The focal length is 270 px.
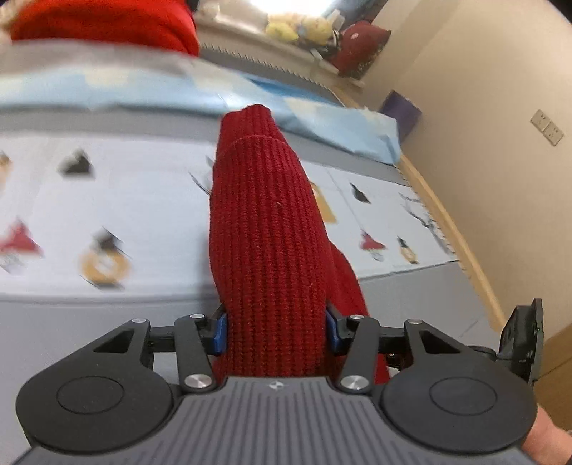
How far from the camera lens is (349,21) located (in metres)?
1.284

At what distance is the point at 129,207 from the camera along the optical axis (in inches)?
12.71

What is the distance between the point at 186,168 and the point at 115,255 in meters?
0.206

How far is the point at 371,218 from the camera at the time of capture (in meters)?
0.596

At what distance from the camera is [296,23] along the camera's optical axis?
1009 mm

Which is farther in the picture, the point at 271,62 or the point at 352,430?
the point at 271,62

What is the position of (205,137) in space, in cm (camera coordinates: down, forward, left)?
(-21.0, 49.9, 15.1)

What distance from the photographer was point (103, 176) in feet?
1.080

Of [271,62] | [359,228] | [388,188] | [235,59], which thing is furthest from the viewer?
[271,62]

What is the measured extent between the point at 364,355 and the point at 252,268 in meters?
0.067

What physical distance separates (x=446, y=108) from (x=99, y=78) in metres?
1.467

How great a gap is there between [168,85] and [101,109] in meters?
0.188

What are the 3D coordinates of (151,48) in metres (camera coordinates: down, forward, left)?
(-0.489, 0.489, 0.325)

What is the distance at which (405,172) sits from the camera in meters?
0.902

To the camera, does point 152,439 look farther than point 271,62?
No

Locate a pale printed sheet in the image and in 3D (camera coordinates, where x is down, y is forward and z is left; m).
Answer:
(107, 200), at (-0.056, 0.312, 0.239)

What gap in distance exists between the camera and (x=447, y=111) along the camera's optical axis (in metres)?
1.055

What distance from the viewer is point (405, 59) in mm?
1153
